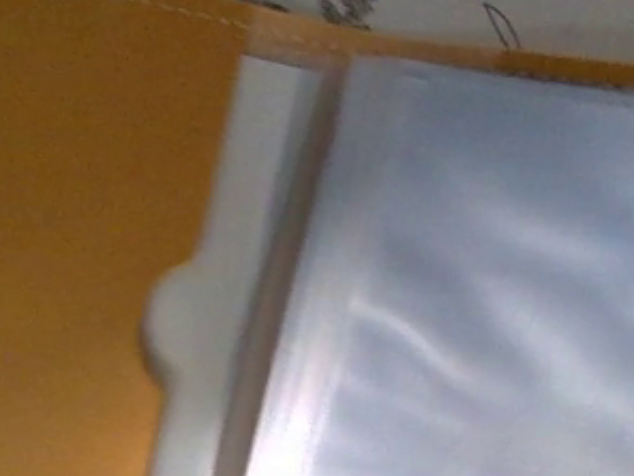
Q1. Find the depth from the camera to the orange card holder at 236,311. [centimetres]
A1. 13.5 centimeters, roughly.

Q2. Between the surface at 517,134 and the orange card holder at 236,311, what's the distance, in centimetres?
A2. Roughly 5.1 centimeters.

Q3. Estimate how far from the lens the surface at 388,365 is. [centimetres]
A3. I'd say 12.5 centimeters.

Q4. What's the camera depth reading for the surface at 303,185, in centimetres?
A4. I'd estimate 13.5 centimeters.

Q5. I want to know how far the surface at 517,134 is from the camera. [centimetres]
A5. Around 11.8 centimeters.

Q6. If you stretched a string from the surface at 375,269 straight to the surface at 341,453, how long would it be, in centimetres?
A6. 2.9 centimeters

